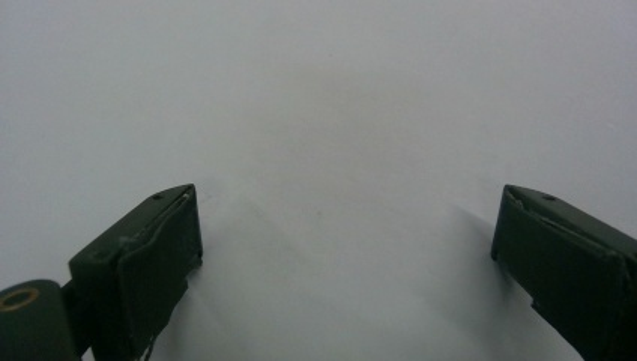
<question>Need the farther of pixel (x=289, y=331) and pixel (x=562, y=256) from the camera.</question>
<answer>pixel (x=289, y=331)</answer>
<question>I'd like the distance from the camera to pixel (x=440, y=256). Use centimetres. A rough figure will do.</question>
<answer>10</answer>
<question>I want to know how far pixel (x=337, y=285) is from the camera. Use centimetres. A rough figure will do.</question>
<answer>9</answer>
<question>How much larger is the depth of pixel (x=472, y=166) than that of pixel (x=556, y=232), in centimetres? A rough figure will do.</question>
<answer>5</answer>
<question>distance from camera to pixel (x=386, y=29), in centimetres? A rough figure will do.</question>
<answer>15</answer>
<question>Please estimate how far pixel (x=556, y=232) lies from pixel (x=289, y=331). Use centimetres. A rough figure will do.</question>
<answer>7</answer>
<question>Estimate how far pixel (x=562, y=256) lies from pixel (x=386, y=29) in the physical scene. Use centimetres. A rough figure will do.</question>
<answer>12</answer>
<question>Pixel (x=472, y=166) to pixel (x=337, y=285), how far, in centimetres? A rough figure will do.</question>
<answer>6</answer>
